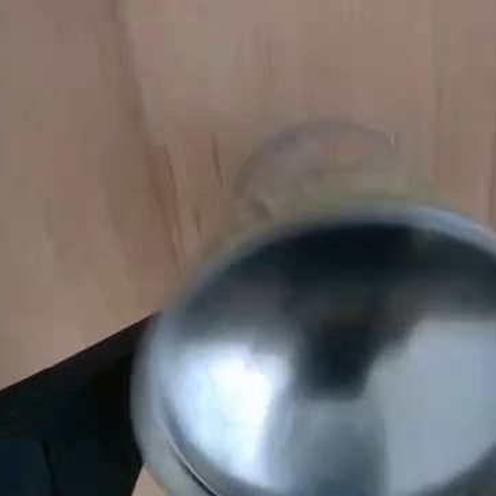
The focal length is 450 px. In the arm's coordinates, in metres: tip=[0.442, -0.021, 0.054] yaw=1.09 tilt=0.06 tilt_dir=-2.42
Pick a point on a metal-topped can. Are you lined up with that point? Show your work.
Metal-topped can: pixel (357, 343)
Where the gripper would land: (335, 326)
Offset right in the image ~ 0.001 m
Offset up in the image ~ 0.017 m (as if seen from straight overhead; perspective puts the point's pixel below the landing spot)
Image right, in the arm's axes = (cos(yaw), sin(yaw)) = (cos(1.09), sin(1.09)) = (0.462, 0.887)
Image up, in the arm's axes = (-sin(yaw), cos(yaw)) = (-0.887, 0.462)
Move = offset right * image right + offset up * image up = 0.001 * (0.462, 0.887) + 0.017 * (-0.887, 0.462) = (-0.015, 0.009) m
New position = tip + move = (0.442, -0.021) + (-0.015, 0.009) = (0.427, -0.012) m
Length of the move = sqrt((-0.015)**2 + 0.009**2) = 0.017 m
Lined up (within 0.02 m)? 0.017 < 0.02, so yes
